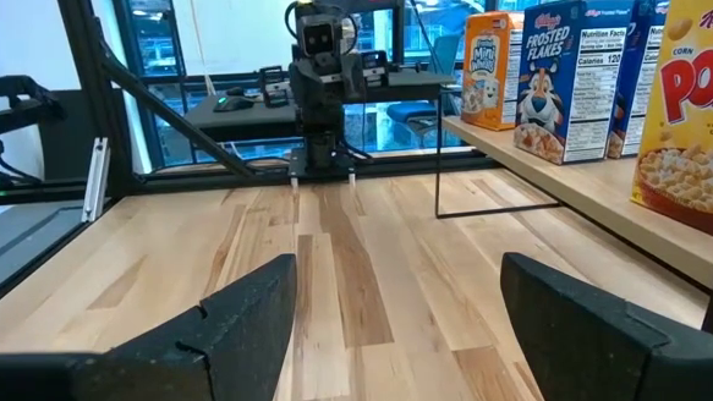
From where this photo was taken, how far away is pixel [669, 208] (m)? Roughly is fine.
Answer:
It's about 0.21 m away.
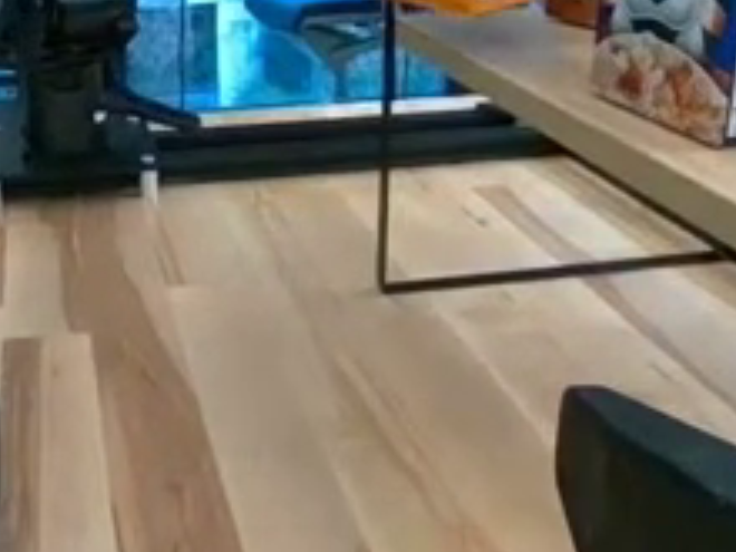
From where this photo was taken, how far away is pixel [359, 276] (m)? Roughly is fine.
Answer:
It's about 0.62 m away.
